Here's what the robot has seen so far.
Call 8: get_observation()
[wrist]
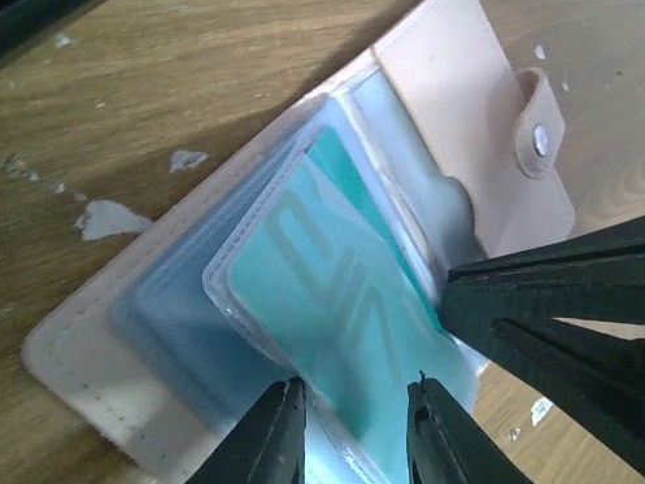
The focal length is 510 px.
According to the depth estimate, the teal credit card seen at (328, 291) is 10.5 cm from the camera.
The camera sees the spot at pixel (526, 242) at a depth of 16.8 cm.
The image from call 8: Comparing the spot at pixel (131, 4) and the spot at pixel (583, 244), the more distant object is the spot at pixel (583, 244).
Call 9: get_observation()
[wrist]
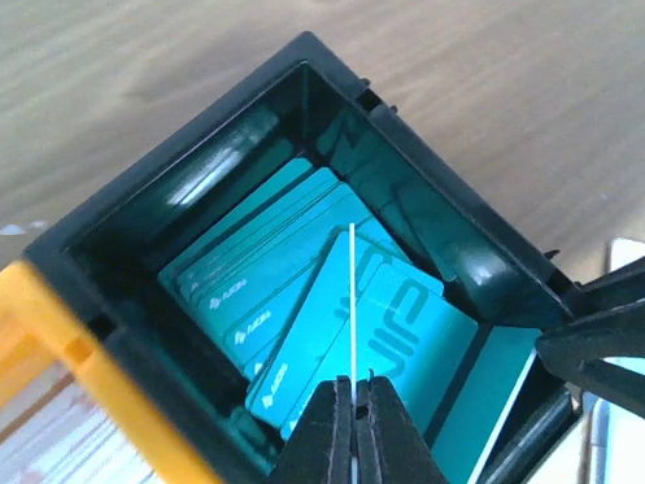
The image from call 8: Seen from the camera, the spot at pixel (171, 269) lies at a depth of 10.0 cm.
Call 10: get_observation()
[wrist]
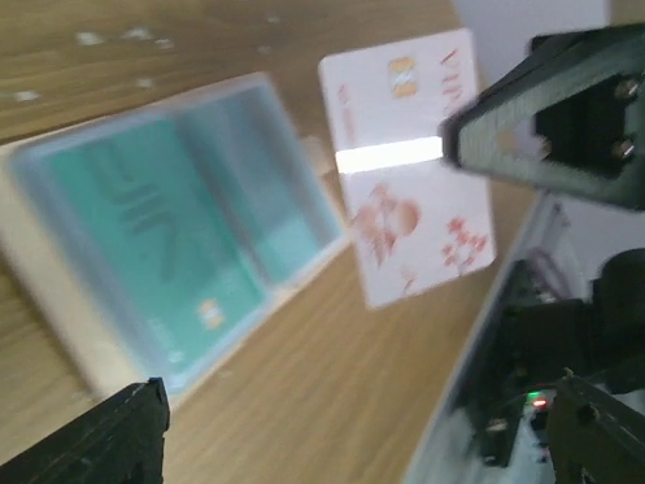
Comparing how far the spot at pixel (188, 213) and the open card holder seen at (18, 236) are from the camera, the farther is the spot at pixel (188, 213).
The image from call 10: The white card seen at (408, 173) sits 17.0 cm from the camera.
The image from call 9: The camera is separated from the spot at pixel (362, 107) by 17.4 cm.
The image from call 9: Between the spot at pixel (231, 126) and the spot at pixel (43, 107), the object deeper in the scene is the spot at pixel (43, 107).
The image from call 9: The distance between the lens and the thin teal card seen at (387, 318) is 21.4 cm.
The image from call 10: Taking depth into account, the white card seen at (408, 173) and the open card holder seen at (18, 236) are 12.7 cm apart.
